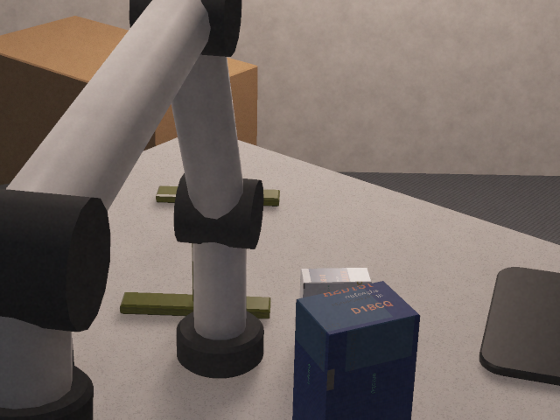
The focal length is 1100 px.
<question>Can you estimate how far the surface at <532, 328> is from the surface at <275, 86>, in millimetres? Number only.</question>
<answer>2660</answer>
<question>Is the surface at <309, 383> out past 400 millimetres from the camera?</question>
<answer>Yep</answer>
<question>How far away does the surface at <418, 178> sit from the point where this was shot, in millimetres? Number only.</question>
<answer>3831</answer>
